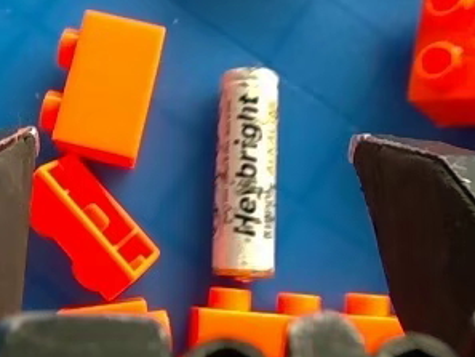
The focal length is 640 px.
(1) What's the minimum gripper opening that fits around the batteries, in m?
Solution: Just about 0.015 m.
(2) Sanity check: how long is the batteries really, in m?
Solution: 0.052 m.
